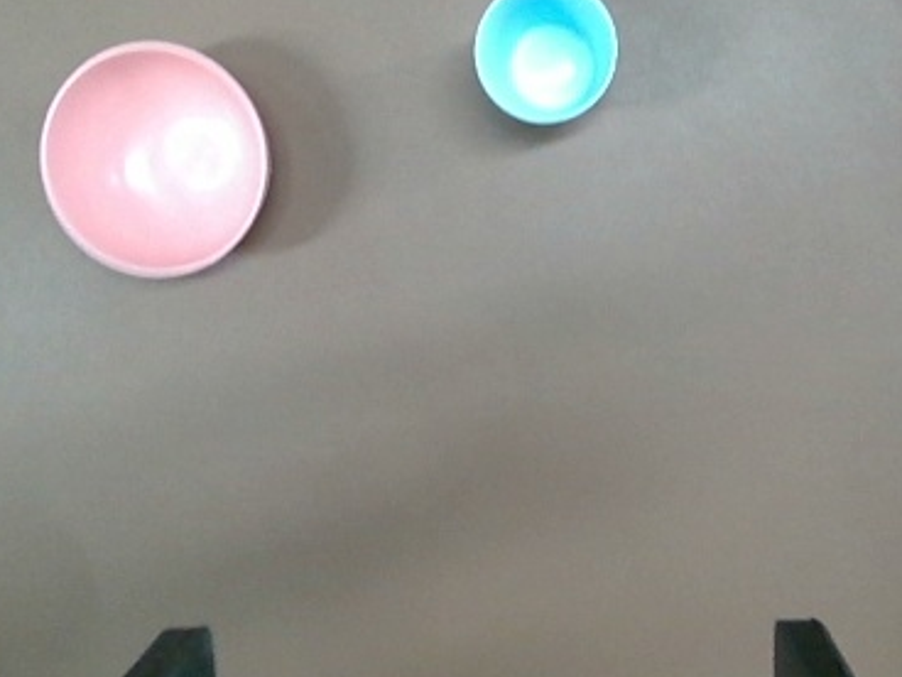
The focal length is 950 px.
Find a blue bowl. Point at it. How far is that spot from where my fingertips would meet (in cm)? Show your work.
Where the fingertips would meet: pixel (500, 633), depth: about 16.4 cm
Blue bowl: pixel (542, 38), depth: about 56.6 cm
Forward = object depth - fingertip depth = 56.6 - 16.4 = 40.2 cm
Right of the fingertips: about -0.1 cm
Down from the fingertips: about -20.9 cm
Total distance = sqrt(forward^2 + right^2 + down^2) = sqrt(40.2^2 + (-0.1)^2 + (-20.9)^2) = 45.3 cm
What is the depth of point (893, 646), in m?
0.614
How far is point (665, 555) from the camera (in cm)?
61.4
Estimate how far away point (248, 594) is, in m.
0.631
